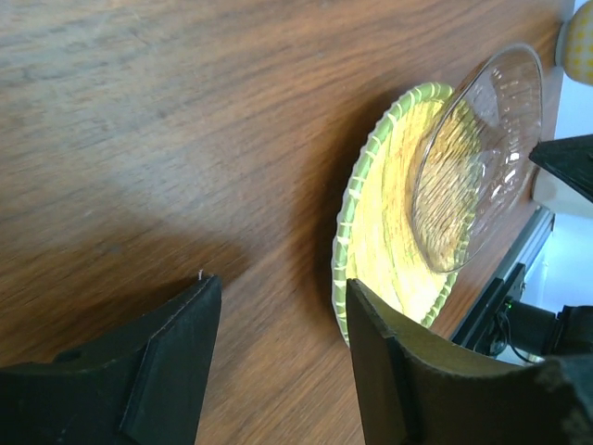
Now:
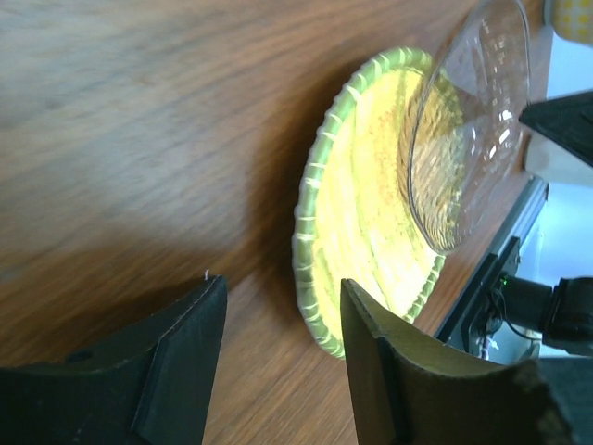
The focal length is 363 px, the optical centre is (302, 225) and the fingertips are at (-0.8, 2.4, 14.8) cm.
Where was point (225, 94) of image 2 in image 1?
[286, 113]
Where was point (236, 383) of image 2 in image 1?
[269, 370]
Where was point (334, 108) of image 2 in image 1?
[376, 131]
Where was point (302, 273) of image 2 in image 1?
[338, 273]
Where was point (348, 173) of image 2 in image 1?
[379, 189]
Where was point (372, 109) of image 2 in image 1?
[403, 135]
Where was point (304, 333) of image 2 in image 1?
[330, 330]
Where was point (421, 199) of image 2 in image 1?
[425, 223]
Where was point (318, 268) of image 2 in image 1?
[349, 270]
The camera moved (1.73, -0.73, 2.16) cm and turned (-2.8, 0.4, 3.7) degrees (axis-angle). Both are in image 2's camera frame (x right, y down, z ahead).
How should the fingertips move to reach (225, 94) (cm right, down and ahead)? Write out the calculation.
Match in image 1: (286, 113)
Lens distortion: small
Corrected for the turn = (286, 113) rotated by (2.8, -0.4, -3.7) degrees = (275, 95)
Disparity in x = 275 - 225 = 50 px
Pixels from centre = 275 - 302 = -27 px
Depth = (focal length · move right - pixels from centre · move ahead) / disparity = (363 · 1.73 - (-27) · 2.16) / 50 = (627.99 - (-58.32)) / 50 = 686.31 / 50 = 13.7 cm
Right of the camera = (x - centre x) · depth / focal length = (225 - 302) · 13.7 / 363 = -2.9 cm
Down from the camera = (y - centre y) · depth / focal length = (94 - 225) · 13.7 / 363 = -4.9 cm
From the fingertips = (right, down, depth) - fingertips = (-2.9, -4.9, 13.7) - (-0.8, 2.4, 14.8) = (-2.1, -7.3, -1.1) cm
Is that point where the fingertips would close? no
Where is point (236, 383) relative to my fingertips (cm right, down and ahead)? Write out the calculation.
Match in image 1: (269, 370)
Lens distortion: small
Corrected for the turn = (269, 370) rotated by (2.8, -0.4, -3.7) degrees = (276, 352)
Disparity in x = 276 - 236 = 40 px
Pixels from centre = 276 - 302 = -26 px
Depth = (focal length · move right - pixels from centre · move ahead) / disparity = (363 · 1.73 - (-26) · 2.16) / 40 = (627.99 - (-56.16)) / 40 = 684.15 / 40 = 17.1 cm
Right of the camera = (x - centre x) · depth / focal length = (236 - 302) · 17.1 / 363 = -3.1 cm
Down from the camera = (y - centre y) · depth / focal length = (383 - 225) · 17.1 / 363 = 7.4 cm
From the fingertips = (right, down, depth) - fingertips = (-3.1, 7.4, 17.1) - (-0.8, 2.4, 14.8) = (-2.3, 5.0, 2.3) cm
Is that point where the fingertips would close? no
